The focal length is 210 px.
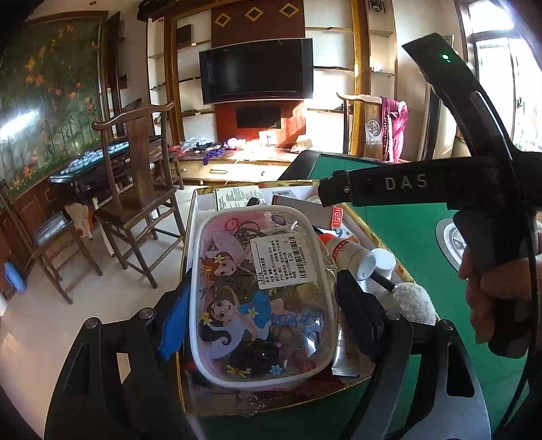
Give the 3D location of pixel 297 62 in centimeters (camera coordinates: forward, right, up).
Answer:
(159.9, 28.4, 156.6)

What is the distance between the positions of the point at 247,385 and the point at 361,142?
212.5 centimetres

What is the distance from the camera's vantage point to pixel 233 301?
0.321 ft

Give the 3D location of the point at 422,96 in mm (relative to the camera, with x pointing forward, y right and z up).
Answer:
(1385, 1557, 1262)

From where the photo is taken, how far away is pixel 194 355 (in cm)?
7.7

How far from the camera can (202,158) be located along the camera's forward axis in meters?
2.141

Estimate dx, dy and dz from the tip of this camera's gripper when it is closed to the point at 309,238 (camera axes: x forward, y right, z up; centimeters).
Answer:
(-1.1, 2.4, 2.5)

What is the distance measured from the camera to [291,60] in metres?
1.604

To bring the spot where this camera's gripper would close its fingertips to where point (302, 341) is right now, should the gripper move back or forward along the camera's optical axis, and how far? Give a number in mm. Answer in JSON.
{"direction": "back", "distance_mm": 45}

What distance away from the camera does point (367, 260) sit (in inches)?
5.91

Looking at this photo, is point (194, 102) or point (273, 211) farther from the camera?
point (194, 102)

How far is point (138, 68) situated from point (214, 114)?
153.2 centimetres

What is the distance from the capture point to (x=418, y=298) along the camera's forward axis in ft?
0.439

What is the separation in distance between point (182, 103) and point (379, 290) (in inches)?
112.79

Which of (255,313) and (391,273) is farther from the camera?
(391,273)

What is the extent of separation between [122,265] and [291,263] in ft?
5.063

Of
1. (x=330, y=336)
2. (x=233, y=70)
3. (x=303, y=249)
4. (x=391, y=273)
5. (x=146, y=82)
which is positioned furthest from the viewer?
(x=146, y=82)

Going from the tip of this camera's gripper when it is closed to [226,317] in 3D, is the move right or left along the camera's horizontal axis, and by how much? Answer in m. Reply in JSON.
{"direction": "left", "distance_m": 0.020}

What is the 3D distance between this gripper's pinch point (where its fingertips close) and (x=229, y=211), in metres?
0.048

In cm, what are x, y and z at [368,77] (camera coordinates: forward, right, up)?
(152.9, 98.5, 143.3)

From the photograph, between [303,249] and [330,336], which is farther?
[303,249]

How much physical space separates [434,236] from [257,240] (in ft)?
1.186

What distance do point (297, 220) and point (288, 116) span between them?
2252mm

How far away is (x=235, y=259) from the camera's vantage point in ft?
0.371

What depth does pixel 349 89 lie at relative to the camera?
1.729 metres

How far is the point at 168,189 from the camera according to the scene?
44.49 inches

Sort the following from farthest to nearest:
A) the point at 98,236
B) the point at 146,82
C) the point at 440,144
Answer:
the point at 146,82 > the point at 98,236 > the point at 440,144
